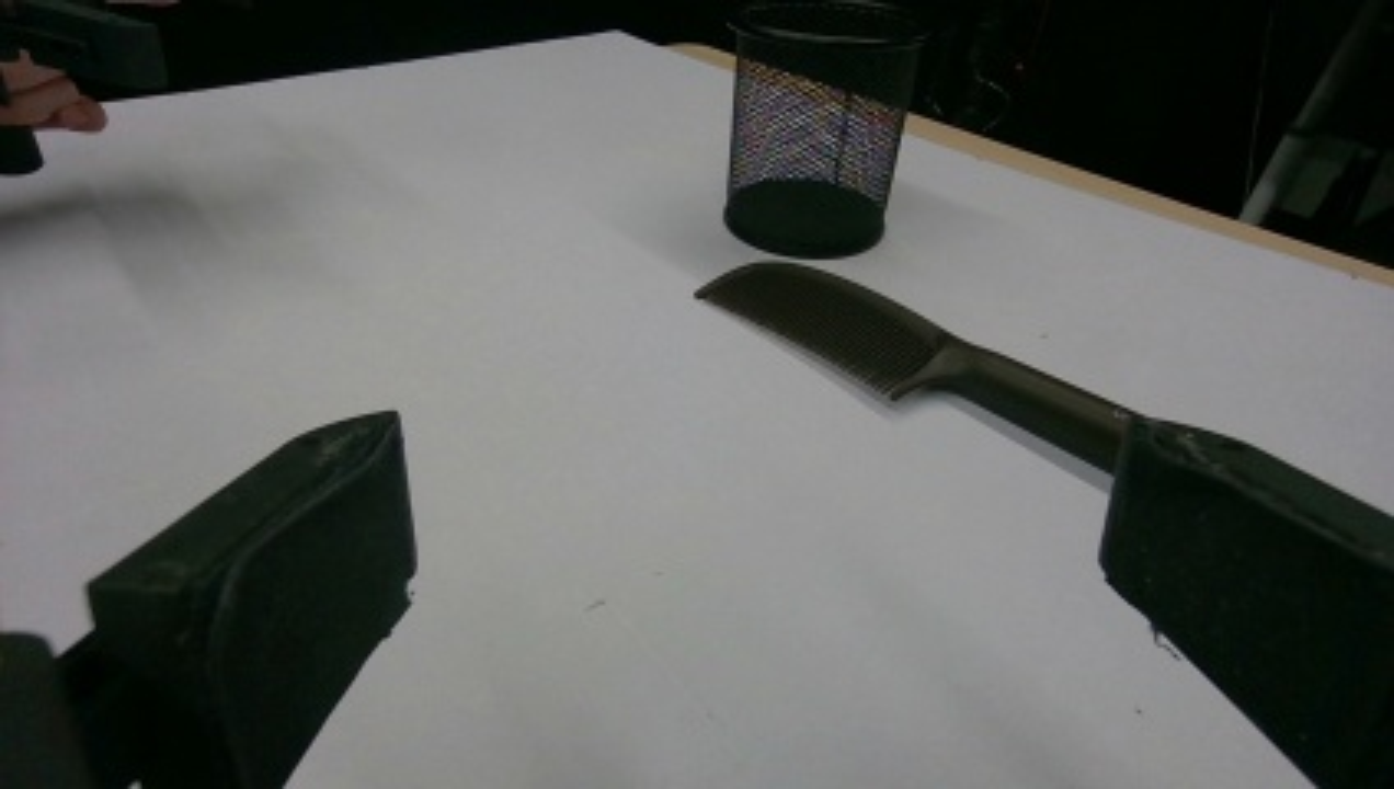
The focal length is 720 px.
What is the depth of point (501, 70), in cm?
57.5
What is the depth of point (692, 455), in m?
0.24
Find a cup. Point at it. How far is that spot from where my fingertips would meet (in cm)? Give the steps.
Where the fingertips would meet: pixel (752, 435), depth: about 11.2 cm
Cup: pixel (826, 54), depth: about 28.6 cm
Forward = object depth - fingertip depth = 28.6 - 11.2 = 17.4 cm
Right of the fingertips: about 4.4 cm
Down from the fingertips: about -14.3 cm
Straight-line distance = sqrt(forward^2 + right^2 + down^2) = sqrt(17.4^2 + 4.4^2 + (-14.3)^2) = 22.9 cm
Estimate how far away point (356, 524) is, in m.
0.07
